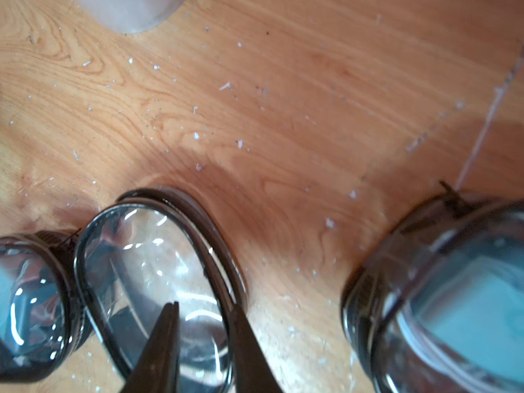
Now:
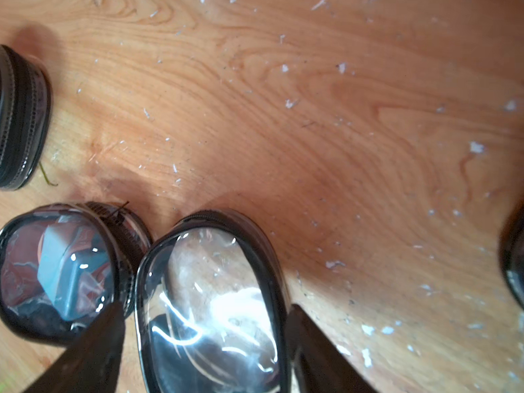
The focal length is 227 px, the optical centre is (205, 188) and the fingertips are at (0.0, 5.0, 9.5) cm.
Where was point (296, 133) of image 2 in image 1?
[202, 192]
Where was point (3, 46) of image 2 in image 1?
out of view
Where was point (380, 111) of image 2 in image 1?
[265, 184]
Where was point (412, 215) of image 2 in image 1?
[284, 272]
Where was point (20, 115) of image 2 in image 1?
out of view
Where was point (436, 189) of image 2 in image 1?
[302, 252]
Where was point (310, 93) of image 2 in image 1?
[215, 160]
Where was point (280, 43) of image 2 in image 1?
[193, 113]
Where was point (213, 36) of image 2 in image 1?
[138, 95]
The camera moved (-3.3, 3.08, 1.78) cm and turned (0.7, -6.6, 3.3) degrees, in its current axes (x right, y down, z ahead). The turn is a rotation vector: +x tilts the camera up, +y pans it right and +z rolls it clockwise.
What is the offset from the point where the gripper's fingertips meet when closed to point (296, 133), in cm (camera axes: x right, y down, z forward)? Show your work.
In image 1: (202, 192)
Lens distortion: small
Corrected for the turn = (202, 192) rotated by (-0.7, 6.6, -3.3) degrees = (229, 194)
Shift in x = 229 - 296 = -67 px
Pixels from centre = 229 - 205 = 24 px
Depth = (focal length · move right - pixels from centre · move ahead) / shift = (227 · (-3.3) - 24 · 1.78) / (-67) = (-749.1 - 42.72) / (-67) = -791.82 / (-67) = 11.8 cm
Right of the camera ≈ 4.7 cm
Down from the camera ≈ -2.7 cm
Offset = (right, down, depth) - fingertips = (4.7, -2.7, 11.8) - (0.0, 5.0, 9.5) = (4.7, -7.7, 2.3) cm
If I closed now, would that point be between the fingertips? no
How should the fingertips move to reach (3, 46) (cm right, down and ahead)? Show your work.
In image 1: out of view, so can't triangulate
Depth ≈ 15.4 cm
Right of the camera ≈ -13.8 cm
Down from the camera ≈ -9.0 cm
Offset = (right, down, depth) - fingertips = (-13.8, -9.0, 15.4) - (0.0, 5.0, 9.5) = (-13.8, -14.0, 5.9) cm
If I closed now, would that point be between the fingertips? no
